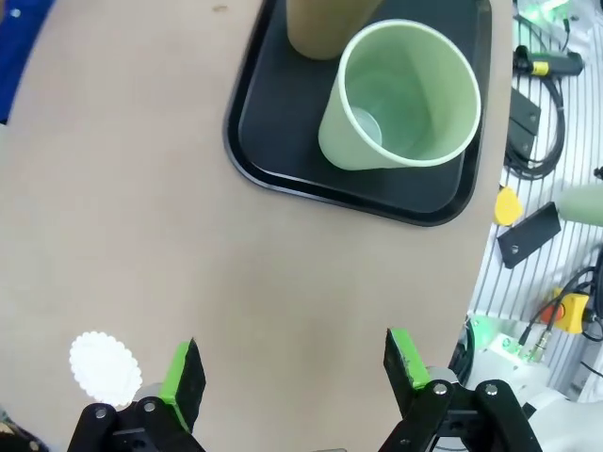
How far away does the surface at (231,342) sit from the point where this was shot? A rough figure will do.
32 centimetres
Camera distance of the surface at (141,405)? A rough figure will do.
9 centimetres
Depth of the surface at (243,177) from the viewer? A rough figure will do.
31 centimetres
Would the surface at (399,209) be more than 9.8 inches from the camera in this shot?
Yes
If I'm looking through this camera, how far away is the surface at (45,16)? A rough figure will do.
27 centimetres
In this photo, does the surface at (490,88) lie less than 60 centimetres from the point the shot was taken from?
Yes
